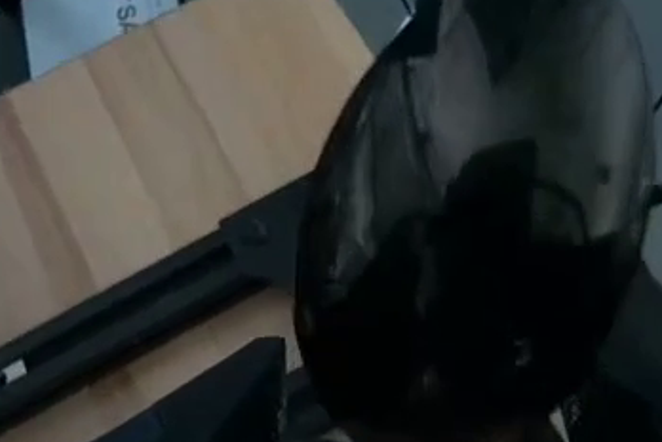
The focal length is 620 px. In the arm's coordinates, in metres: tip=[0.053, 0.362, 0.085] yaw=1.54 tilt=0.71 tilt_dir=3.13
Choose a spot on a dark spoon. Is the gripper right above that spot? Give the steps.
Dark spoon: at (476, 197)
Going straight down, the gripper lands at: (431, 366)
Offset right in the image ≈ 0.003 m
Offset up in the image ≈ 0.013 m
Image right, in the arm's axes = (cos(yaw), sin(yaw)) = (cos(1.54), sin(1.54)) = (0.031, 1.000)
Image up, in the arm's axes = (-sin(yaw), cos(yaw)) = (-1.000, 0.031)
Move = offset right × image right + offset up × image up = 0.003 × (0.031, 1.000) + 0.013 × (-1.000, 0.031) = (-0.013, 0.003) m
Target = tip + move = (0.053, 0.362) + (-0.013, 0.003) = (0.040, 0.365) m
Length of the move = √((-0.013)² + 0.003²) = 0.013 m
Lined up (within 0.02 m)? 0.013 < 0.02, so yes
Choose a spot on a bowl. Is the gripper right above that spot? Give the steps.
Bowl: at (486, 159)
Going straight down, the gripper lands at: (431, 366)
Offset right in the image ≈ 0.004 m
Offset up in the image ≈ 0.016 m
Image right, in the arm's axes = (cos(yaw), sin(yaw)) = (cos(1.54), sin(1.54)) = (0.031, 1.000)
Image up, in the arm's axes = (-sin(yaw), cos(yaw)) = (-1.000, 0.031)
Move = offset right × image right + offset up × image up = 0.004 × (0.031, 1.000) + 0.016 × (-1.000, 0.031) = (-0.016, 0.004) m
Target = tip + move = (0.053, 0.362) + (-0.016, 0.004) = (0.037, 0.366) m
Length of the move = √((-0.016)² + 0.004²) = 0.016 m
Lined up (within 0.02 m)? 0.016 < 0.02, so yes
